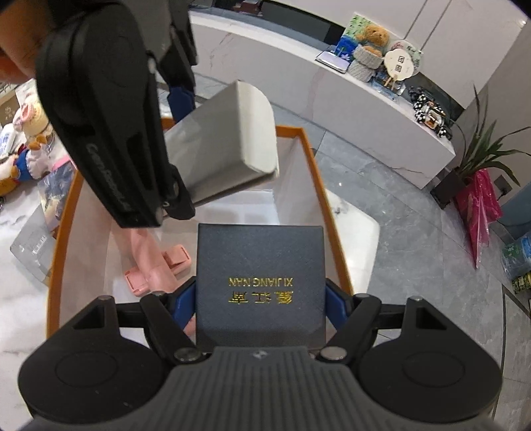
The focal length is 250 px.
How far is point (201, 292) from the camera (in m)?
0.113
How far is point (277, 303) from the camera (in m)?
0.113
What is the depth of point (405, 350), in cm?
5.2
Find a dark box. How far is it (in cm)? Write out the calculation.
Location: (253, 310)
Endpoints: (196, 287), (325, 288)
Size in pixels = √((325 - 196)² + (288 - 287)²) = 129 px
Physical size ≈ 6.3 cm
Depth = focal length × physical size / size in pixels = 250 × 6.3 / 129 = 12.2 cm
